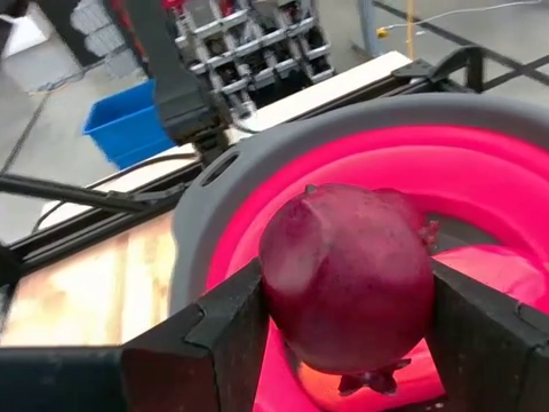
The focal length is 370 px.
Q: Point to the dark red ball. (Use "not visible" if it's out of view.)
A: (x=350, y=280)
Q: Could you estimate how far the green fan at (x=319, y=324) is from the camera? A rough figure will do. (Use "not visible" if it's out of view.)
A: not visible
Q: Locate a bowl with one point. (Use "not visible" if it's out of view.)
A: (x=532, y=229)
